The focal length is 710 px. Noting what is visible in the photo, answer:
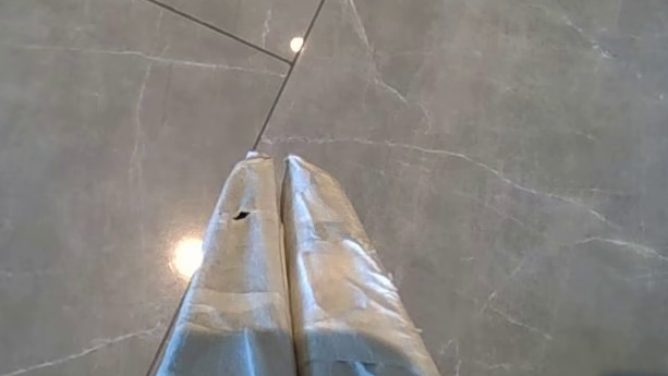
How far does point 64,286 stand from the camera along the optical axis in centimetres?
67.5

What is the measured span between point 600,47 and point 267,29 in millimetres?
383

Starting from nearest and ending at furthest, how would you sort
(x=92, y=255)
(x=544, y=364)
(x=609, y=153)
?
(x=92, y=255), (x=544, y=364), (x=609, y=153)

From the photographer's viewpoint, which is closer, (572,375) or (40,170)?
(40,170)

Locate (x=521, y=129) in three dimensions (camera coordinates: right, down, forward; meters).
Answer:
(0.200, -0.064, 0.828)

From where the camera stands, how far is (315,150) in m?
0.754

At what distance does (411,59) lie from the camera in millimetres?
820

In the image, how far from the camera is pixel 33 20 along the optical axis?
734mm

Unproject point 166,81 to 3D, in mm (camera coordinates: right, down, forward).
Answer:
(-182, -116, 751)

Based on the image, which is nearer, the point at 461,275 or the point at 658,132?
the point at 461,275

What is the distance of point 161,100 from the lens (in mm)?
745

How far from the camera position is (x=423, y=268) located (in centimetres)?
76.4

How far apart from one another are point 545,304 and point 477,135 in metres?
0.193

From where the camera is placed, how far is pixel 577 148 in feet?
2.747

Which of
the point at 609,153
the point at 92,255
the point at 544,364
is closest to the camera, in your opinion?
the point at 92,255

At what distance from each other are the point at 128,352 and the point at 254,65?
33.5 centimetres

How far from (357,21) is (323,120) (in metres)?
0.126

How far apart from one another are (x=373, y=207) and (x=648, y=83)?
0.359 m

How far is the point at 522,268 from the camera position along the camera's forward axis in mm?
789

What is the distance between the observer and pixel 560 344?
777 mm

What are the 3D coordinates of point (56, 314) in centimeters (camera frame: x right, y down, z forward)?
(-27.6, 12.6, 66.7)

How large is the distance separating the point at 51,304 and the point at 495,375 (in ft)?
1.497

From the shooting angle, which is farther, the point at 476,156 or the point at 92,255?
the point at 476,156
